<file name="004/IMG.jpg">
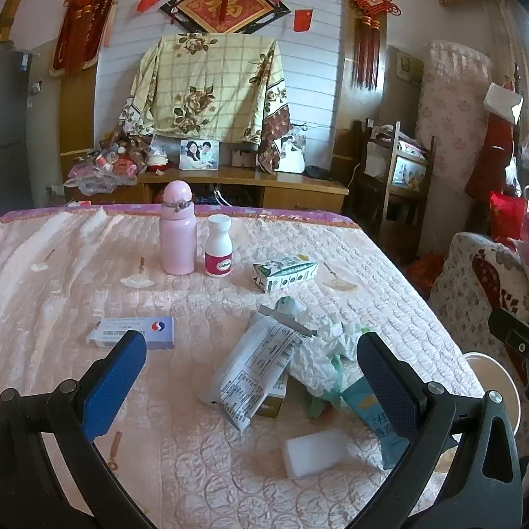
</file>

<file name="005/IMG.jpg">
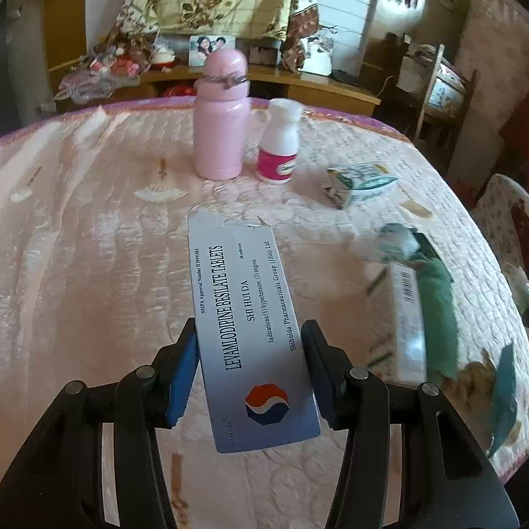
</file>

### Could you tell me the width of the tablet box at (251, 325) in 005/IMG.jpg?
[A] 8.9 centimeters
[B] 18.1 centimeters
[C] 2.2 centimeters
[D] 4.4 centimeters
[D] 4.4 centimeters

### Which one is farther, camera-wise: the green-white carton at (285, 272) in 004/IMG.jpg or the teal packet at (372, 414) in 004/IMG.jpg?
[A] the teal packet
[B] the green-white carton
[B] the green-white carton

